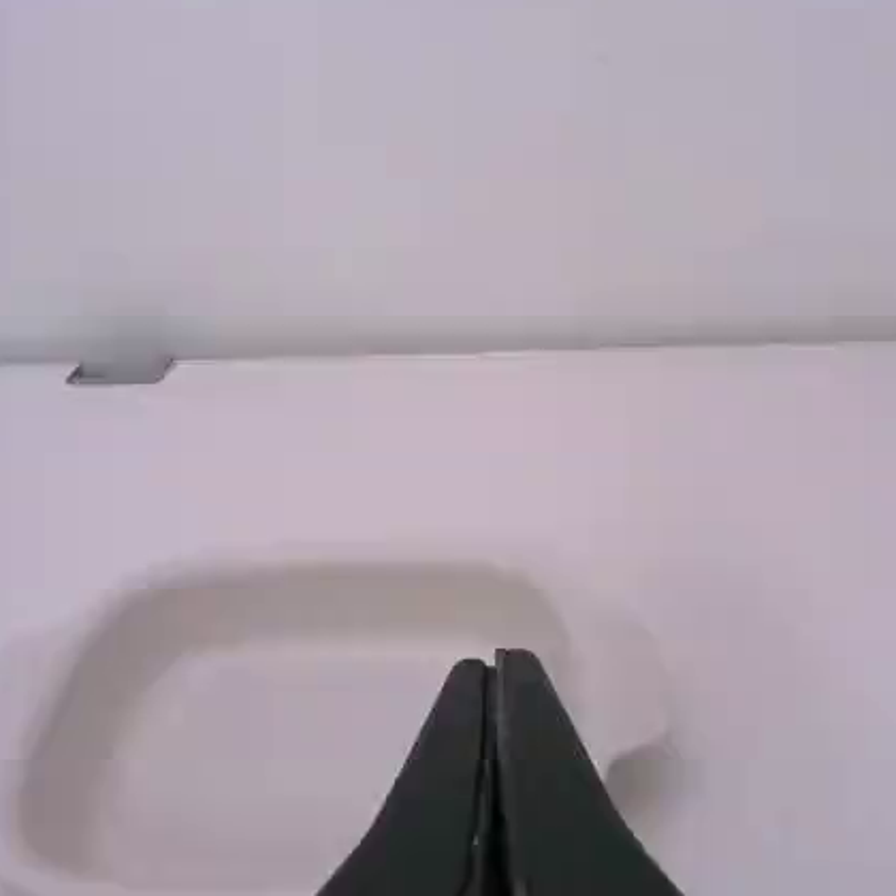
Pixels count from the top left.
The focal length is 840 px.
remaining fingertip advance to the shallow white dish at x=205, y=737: 157 millimetres
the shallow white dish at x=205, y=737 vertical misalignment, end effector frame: down: 182 millimetres
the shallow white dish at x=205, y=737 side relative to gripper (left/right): left
